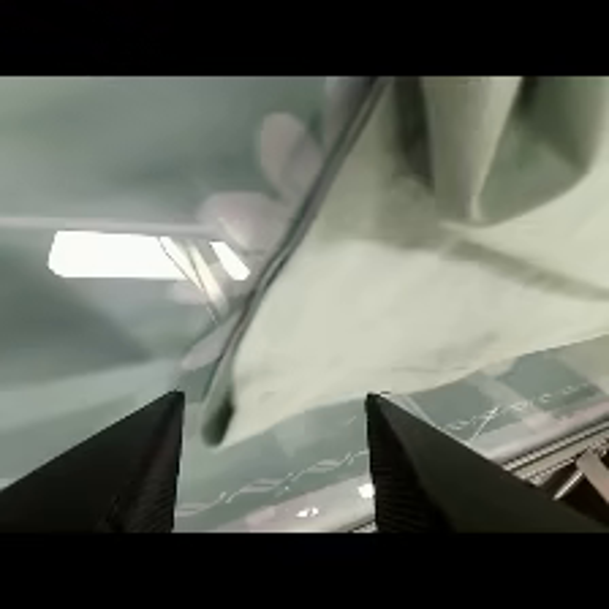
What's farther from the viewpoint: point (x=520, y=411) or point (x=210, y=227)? Of point (x=520, y=411) and point (x=210, y=227), the more remote from the camera is point (x=520, y=411).
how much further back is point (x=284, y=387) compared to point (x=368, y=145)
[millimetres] The extra depth of point (x=284, y=387) over point (x=368, y=145) is 53 mm.
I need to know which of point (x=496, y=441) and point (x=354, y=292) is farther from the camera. Of point (x=496, y=441) and point (x=354, y=292), the one sitting further away is point (x=496, y=441).
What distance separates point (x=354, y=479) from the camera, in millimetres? The image puts point (x=354, y=479) at a depth of 315 mm.
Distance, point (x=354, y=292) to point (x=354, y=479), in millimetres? The distance separating point (x=354, y=292) and point (x=354, y=479) is roughly 144 mm.
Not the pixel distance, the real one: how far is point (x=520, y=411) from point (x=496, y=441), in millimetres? Point (x=496, y=441) lies at a distance from point (x=520, y=411) of about 29 mm.
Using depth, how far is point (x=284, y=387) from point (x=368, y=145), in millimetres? Taking depth into account, point (x=284, y=387) and point (x=368, y=145) are 87 mm apart.
